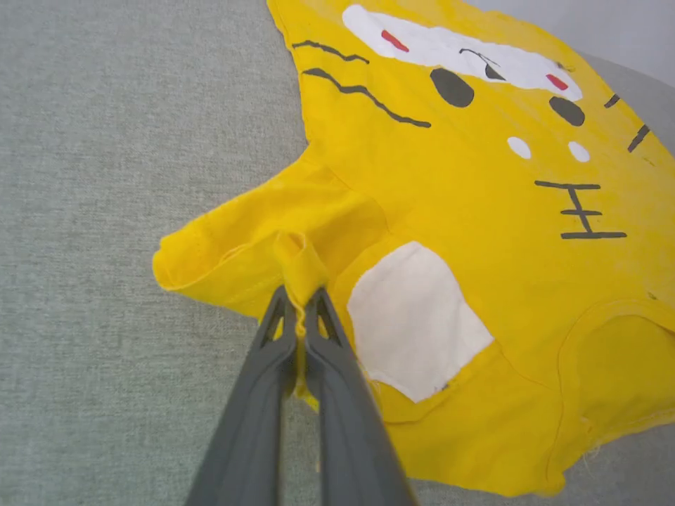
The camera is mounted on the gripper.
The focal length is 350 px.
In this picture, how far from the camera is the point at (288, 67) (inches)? 8.2 inches
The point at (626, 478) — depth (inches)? 6.9 inches
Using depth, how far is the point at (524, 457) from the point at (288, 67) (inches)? 9.2 inches
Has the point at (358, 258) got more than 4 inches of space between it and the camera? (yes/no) yes
